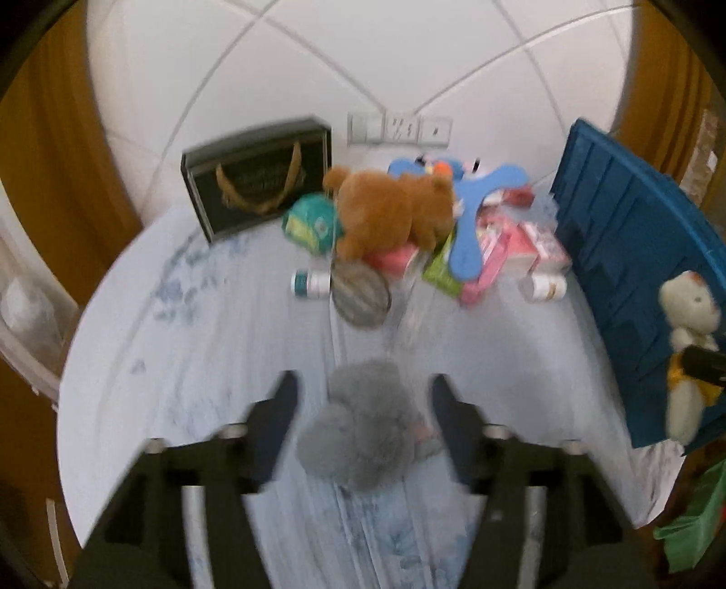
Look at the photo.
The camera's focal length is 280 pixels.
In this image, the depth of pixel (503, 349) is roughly 38.1 cm.
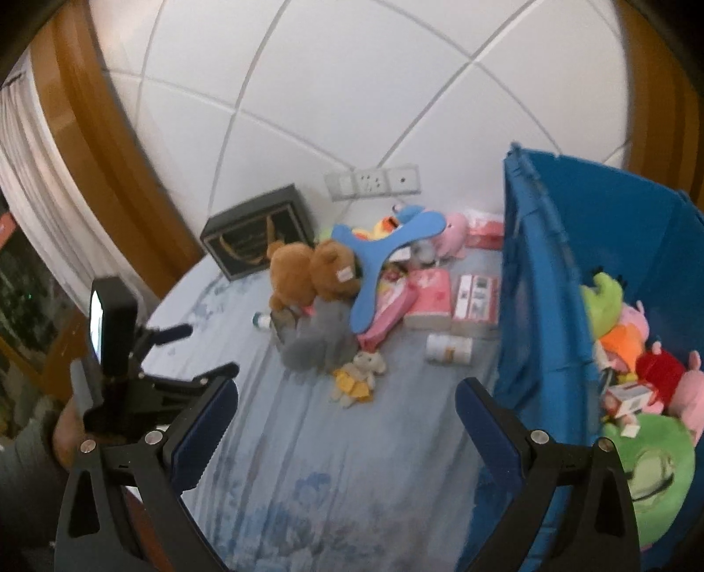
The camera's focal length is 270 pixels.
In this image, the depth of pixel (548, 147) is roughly 46.0 cm.
